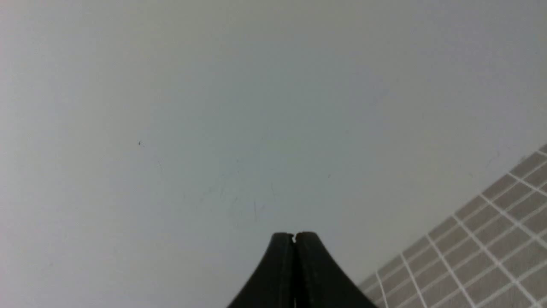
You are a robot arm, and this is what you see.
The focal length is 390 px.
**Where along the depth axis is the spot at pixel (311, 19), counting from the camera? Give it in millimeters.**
481 millimeters

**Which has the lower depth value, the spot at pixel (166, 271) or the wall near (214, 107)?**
The wall near (214, 107)

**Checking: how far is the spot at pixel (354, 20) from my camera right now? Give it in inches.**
19.0 inches

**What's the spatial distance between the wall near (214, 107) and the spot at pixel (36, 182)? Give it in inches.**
10.7 inches

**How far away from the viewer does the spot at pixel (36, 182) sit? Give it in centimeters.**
54.0 centimeters

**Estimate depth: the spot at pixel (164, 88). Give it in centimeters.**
50.3 centimeters

